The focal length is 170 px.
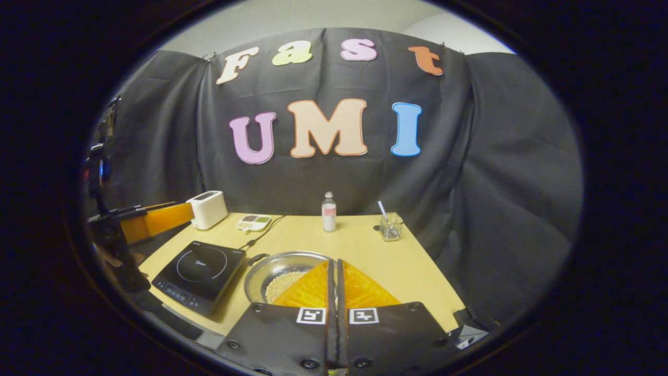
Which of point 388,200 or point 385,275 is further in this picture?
point 388,200

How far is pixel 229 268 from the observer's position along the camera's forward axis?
382mm

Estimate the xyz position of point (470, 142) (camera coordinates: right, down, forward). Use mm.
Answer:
(746, -312, 654)

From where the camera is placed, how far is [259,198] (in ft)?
2.900

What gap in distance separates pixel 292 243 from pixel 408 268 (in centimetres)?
45.9

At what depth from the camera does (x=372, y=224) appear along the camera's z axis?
2.639 ft

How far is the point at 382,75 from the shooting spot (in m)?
0.614

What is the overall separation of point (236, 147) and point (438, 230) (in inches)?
52.18

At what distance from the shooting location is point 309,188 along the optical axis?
854 millimetres

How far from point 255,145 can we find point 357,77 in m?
0.655

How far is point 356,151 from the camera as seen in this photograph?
77.3 cm

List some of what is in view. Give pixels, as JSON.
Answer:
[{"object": "induction cooktop", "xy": [201, 271]}]

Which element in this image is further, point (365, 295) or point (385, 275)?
point (385, 275)

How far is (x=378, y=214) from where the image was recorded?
906mm

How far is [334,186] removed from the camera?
0.847 m

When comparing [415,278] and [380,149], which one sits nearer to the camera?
[415,278]

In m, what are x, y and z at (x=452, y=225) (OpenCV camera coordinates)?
(0.728, 0.227, 0.828)

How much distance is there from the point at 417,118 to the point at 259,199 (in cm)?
98.7
